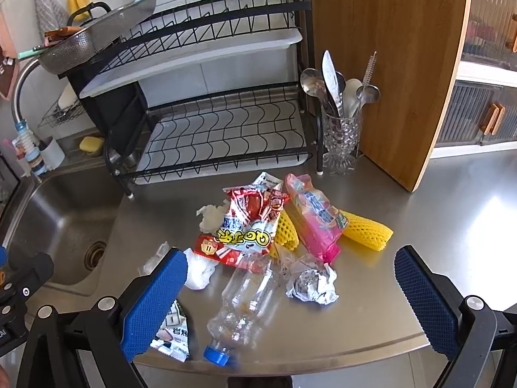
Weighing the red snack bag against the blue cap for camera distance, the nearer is the blue cap.
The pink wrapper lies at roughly 36.4 cm from the camera.
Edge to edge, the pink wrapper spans 6.6 cm.
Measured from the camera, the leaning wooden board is 30.2 cm away.
